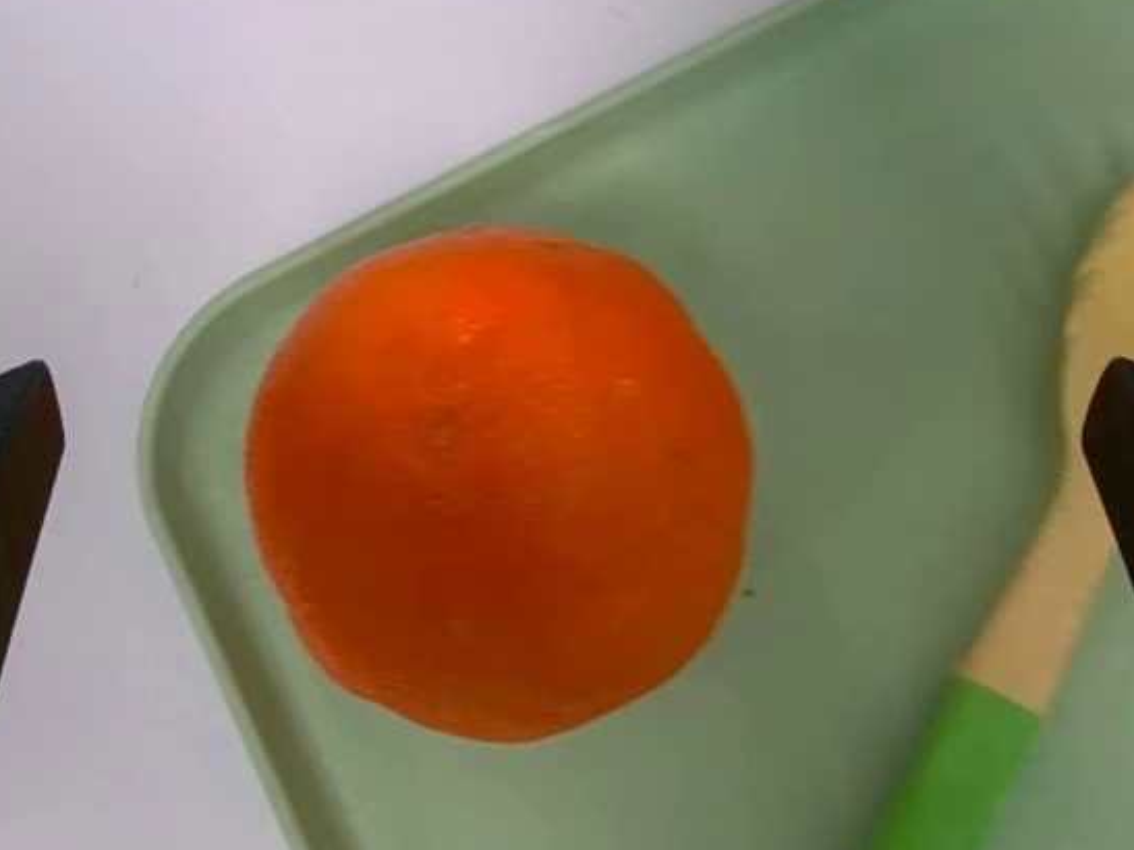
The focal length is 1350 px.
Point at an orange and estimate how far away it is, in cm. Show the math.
Pixel: (500, 457)
Opposite edges: (386, 252), (614, 708)
Span in pixels = sqrt((614 - 386)^2 + (708 - 252)^2) = 510 px
Real span ≈ 6.8 cm
Distance = focal length * real span / span in pixels = 1350 * 6.8 / 510 = 18.0 cm
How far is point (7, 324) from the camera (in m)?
0.260
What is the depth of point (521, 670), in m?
0.172
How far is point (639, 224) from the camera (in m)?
0.247
